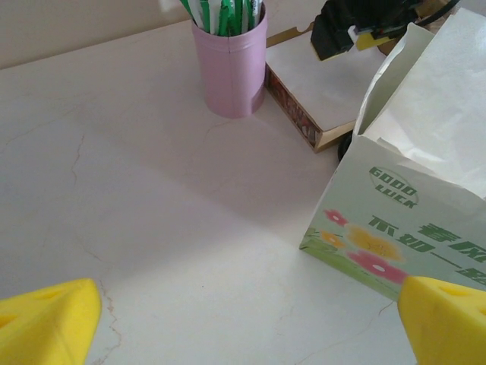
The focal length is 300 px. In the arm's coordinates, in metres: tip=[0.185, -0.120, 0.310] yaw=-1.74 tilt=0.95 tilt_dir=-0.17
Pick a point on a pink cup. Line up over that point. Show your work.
Pink cup: at (231, 61)
Going straight down, the gripper lands at: (249, 331)
Error right in the picture ≈ -0.018 m
Error up in the picture ≈ 0.321 m
Picture right, in the arm's axes = (cos(yaw), sin(yaw)) = (cos(-1.74), sin(-1.74)) = (-0.168, -0.986)
Picture up, in the arm's axes = (-sin(yaw), cos(yaw)) = (0.986, -0.168)
Move = error right · picture right + error up · picture up = -0.018 · (-0.168, -0.986) + 0.321 · (0.986, -0.168) = (0.320, -0.036) m
Goal = tip + move = (0.185, -0.120) + (0.320, -0.036) = (0.505, -0.156) m
Distance to move = √(0.320² + (-0.036)²) = 0.322 m
Lined up before moving (within 0.02 m)? 0.322 ≥ 0.02, so no
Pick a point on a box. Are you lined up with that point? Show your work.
Box: at (390, 220)
Going straight down, the gripper lands at: (249, 331)
Error right in the picture ≈ 0.102 m
Error up in the picture ≈ 0.063 m
Picture right, in the arm's axes = (cos(yaw), sin(yaw)) = (cos(-1.74), sin(-1.74)) = (-0.168, -0.986)
Picture up, in the arm's axes = (-sin(yaw), cos(yaw)) = (0.986, -0.168)
Move = error right · picture right + error up · picture up = 0.102 · (-0.168, -0.986) + 0.063 · (0.986, -0.168) = (0.045, -0.111) m
Goal = tip + move = (0.185, -0.120) + (0.045, -0.111) = (0.230, -0.231) m
Distance to move = √(0.045² + (-0.111)²) = 0.120 m
Lined up (within 0.02 m)? 0.120 ≥ 0.02, so no
